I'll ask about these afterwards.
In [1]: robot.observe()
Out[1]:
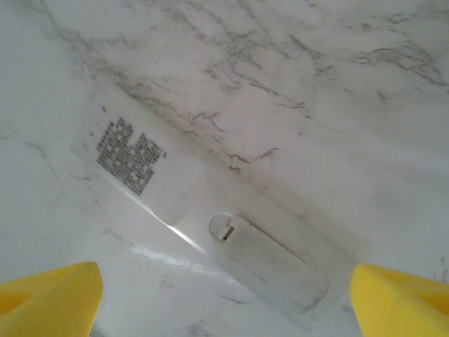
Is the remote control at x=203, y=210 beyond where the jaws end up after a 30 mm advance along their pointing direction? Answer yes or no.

yes

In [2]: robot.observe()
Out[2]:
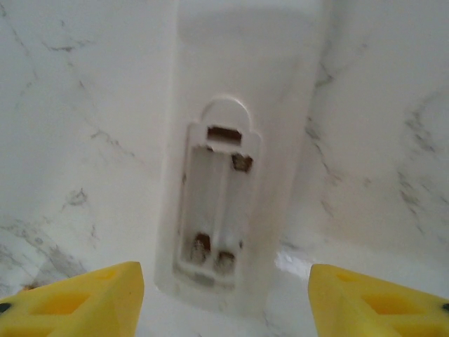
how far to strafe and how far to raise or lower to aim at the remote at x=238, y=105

4 mm to the right, then 54 mm up

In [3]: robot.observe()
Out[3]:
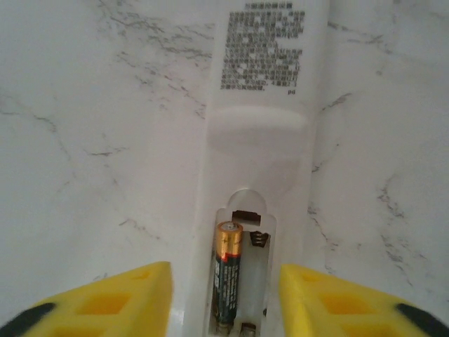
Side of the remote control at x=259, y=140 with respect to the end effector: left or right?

right

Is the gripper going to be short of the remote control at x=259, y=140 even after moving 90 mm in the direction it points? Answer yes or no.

no

